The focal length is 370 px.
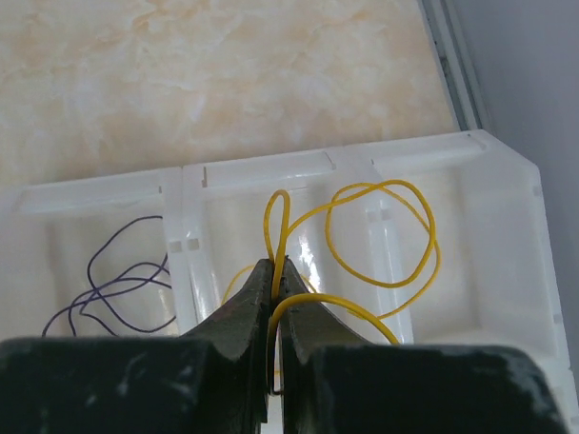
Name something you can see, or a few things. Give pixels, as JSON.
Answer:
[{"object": "yellow cable", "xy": [381, 234]}]

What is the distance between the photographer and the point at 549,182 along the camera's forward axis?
1.120ft

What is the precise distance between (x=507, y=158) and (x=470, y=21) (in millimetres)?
177

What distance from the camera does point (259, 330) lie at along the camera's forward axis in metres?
0.083

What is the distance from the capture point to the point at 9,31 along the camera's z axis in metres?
0.279

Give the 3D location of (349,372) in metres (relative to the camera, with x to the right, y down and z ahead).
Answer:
(0.005, 0.013, 0.032)

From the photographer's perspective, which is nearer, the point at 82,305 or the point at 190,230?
the point at 190,230

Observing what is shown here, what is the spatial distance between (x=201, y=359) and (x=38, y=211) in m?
0.251

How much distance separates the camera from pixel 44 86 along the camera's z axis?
282 millimetres

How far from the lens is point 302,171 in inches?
10.50

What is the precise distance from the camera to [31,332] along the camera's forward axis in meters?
0.229

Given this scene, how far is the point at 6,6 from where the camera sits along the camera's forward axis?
0.917 feet

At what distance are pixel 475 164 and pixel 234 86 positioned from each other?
0.674 ft

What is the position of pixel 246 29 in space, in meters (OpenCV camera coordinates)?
(-0.036, -0.157, 0.310)

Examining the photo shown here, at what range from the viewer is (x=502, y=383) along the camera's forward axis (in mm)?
32

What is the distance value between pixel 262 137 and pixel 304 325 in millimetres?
242

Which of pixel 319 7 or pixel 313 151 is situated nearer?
pixel 313 151

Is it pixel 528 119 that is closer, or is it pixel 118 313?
pixel 118 313
